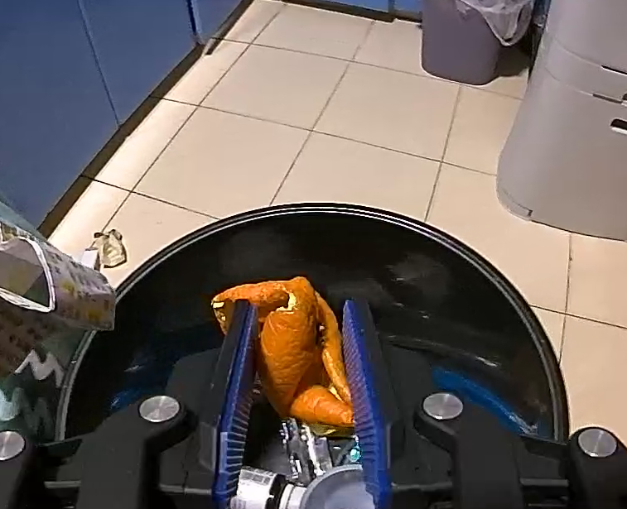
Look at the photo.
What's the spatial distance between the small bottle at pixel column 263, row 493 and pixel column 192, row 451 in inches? 13.0 inches
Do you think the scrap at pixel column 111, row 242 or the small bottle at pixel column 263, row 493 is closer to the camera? The small bottle
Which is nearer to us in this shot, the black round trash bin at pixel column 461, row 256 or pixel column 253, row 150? The black round trash bin at pixel column 461, row 256
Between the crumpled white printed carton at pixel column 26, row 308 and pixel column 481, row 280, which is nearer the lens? The crumpled white printed carton at pixel column 26, row 308
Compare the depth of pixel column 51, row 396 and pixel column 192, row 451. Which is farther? Pixel column 51, row 396
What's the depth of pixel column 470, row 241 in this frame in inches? 37.0 inches
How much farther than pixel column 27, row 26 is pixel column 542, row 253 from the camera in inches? 7.5 inches
